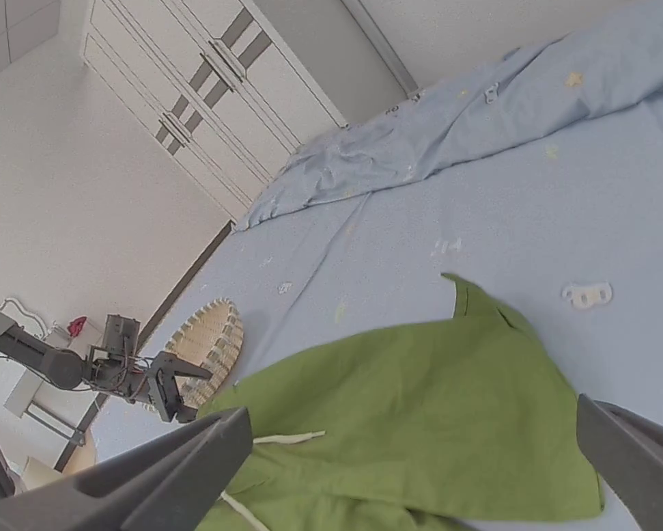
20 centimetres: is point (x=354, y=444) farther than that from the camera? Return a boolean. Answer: true
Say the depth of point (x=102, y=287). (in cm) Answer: 280.6 centimetres
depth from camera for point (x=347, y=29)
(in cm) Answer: 146.0 centimetres
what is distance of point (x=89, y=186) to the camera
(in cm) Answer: 263.4 centimetres
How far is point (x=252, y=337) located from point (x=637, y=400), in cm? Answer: 64.7 centimetres
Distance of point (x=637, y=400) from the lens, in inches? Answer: 7.8 inches
